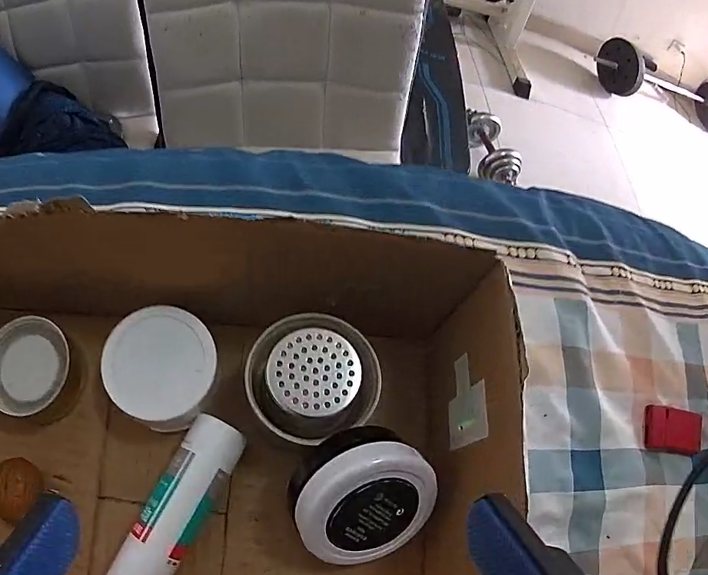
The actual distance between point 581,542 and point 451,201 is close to 24.1 cm.
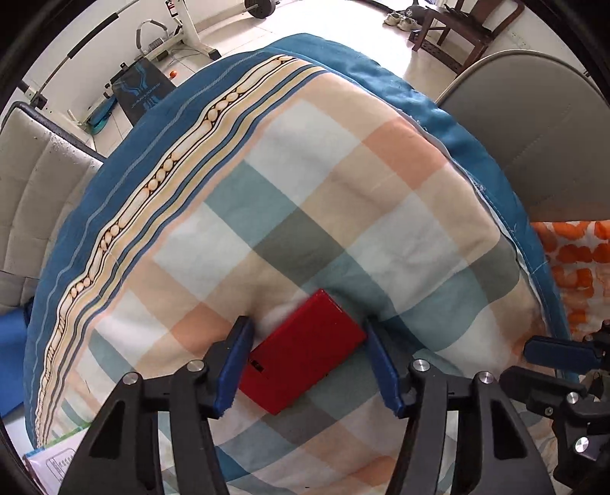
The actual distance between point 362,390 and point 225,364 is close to 6.7 cm.
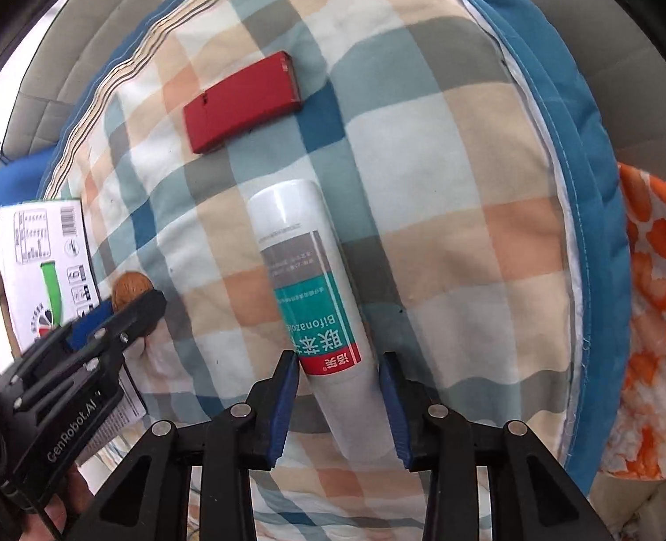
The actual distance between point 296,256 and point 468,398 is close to 9.6 cm.
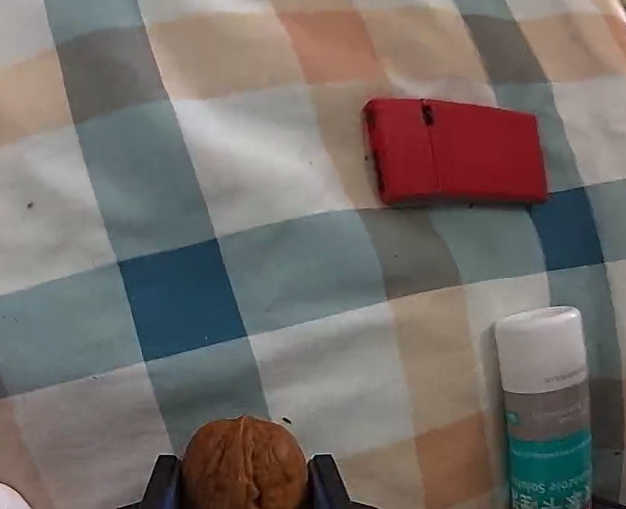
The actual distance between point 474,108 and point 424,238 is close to 5.3 cm.
